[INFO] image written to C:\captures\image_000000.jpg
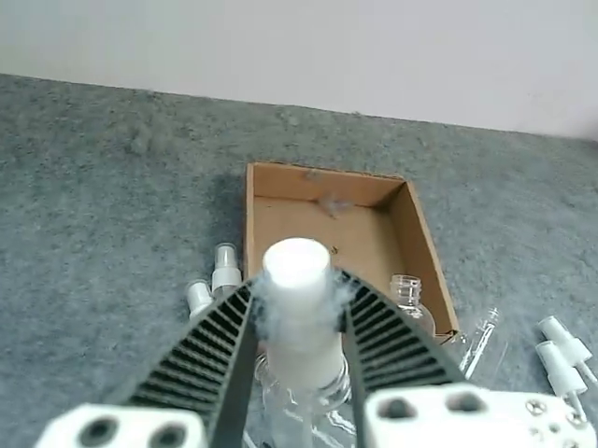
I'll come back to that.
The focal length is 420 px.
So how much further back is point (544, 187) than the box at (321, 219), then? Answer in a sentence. Depth difference is 0.108 m.
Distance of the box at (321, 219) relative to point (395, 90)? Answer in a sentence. It comes to 0.233 m.
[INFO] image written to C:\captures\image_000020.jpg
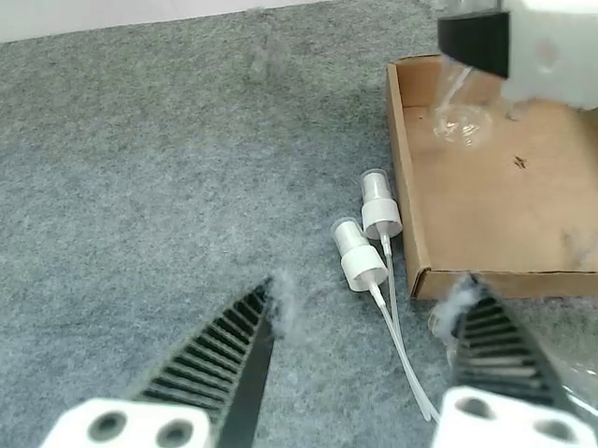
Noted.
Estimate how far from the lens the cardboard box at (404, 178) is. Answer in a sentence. The depth is 0.236 m.
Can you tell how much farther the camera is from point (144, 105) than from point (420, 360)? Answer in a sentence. I'd say 0.115 m.
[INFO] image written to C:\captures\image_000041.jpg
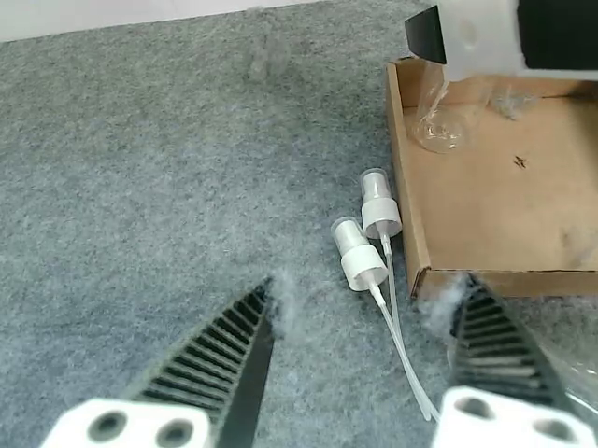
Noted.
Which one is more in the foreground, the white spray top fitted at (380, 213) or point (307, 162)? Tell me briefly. The white spray top fitted at (380, 213), I think.
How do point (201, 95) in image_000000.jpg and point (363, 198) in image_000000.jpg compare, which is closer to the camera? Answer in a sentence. That would be point (363, 198) in image_000000.jpg.
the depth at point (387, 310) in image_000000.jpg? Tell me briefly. Estimated at 0.104 m.
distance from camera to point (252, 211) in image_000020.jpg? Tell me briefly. Looks like 0.277 m.
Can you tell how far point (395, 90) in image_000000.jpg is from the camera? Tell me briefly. 0.568 m.
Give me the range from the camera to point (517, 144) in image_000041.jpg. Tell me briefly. Close to 0.282 m.
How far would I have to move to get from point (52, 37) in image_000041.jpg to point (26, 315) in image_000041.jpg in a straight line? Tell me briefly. Somewhere around 0.276 m.
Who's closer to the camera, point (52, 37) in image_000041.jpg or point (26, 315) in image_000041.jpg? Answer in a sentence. Point (26, 315) in image_000041.jpg is closer to the camera.
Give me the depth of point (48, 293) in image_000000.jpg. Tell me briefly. 0.346 m from the camera.
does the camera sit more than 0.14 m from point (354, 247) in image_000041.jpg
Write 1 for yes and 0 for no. 1
